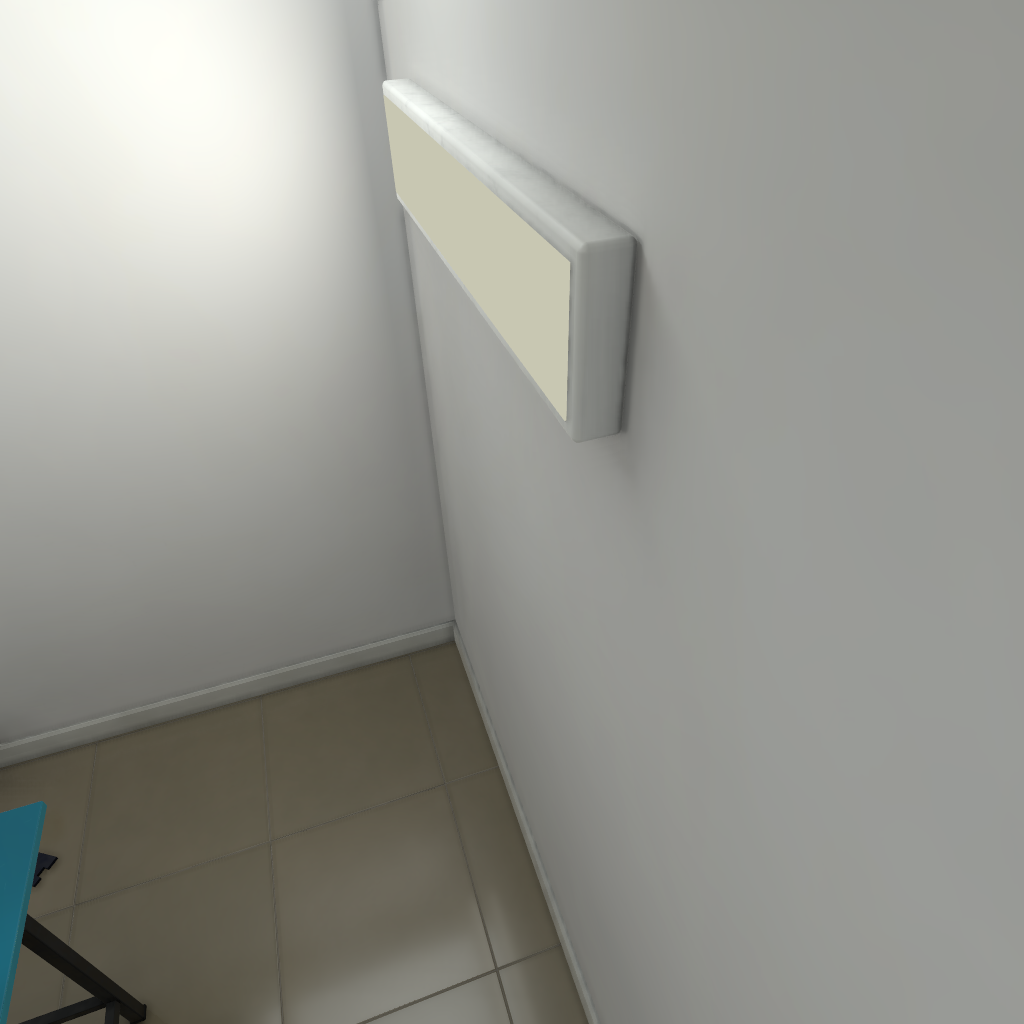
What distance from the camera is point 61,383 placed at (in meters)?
1.602

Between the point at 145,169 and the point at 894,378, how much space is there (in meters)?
1.543

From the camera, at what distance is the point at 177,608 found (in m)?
2.109

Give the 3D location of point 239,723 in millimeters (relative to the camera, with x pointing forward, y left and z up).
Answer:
(2358, 934, -725)

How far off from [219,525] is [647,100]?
177.0cm

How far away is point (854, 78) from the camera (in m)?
0.338

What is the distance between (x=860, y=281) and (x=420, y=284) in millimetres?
1387

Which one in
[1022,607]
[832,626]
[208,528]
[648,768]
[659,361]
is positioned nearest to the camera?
[1022,607]

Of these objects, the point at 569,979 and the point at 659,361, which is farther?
the point at 569,979

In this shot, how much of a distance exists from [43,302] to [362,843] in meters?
1.637

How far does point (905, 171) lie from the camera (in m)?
0.323

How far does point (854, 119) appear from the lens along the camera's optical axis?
344 mm

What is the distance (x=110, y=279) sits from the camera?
1.503 meters

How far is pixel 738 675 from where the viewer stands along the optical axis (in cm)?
58.9

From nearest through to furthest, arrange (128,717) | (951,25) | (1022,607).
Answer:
(951,25) < (1022,607) < (128,717)

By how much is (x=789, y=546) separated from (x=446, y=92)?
0.908 meters

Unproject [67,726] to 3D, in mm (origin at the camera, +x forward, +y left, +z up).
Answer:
(2253, 1455, -702)

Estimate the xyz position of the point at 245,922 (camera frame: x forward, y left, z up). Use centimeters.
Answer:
(188.1, 72.8, -112.2)

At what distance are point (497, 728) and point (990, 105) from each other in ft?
6.733

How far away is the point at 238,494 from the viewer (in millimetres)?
1934

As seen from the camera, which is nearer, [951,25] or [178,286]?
[951,25]

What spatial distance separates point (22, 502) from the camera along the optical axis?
1.746 meters

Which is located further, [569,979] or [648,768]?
[569,979]
